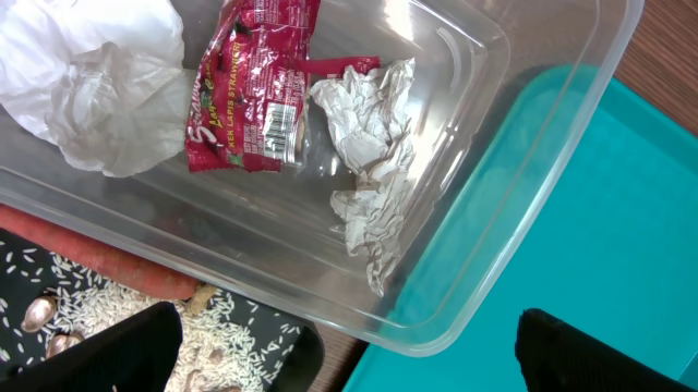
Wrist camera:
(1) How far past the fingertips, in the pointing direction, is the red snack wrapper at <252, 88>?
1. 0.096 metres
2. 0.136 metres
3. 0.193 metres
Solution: 2. 0.136 metres
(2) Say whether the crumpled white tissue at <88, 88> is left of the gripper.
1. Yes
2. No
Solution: 1. Yes
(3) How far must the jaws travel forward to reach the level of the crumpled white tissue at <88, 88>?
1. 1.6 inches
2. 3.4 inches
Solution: 2. 3.4 inches
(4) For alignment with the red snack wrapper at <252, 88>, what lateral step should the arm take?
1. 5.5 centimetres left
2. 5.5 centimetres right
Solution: 1. 5.5 centimetres left
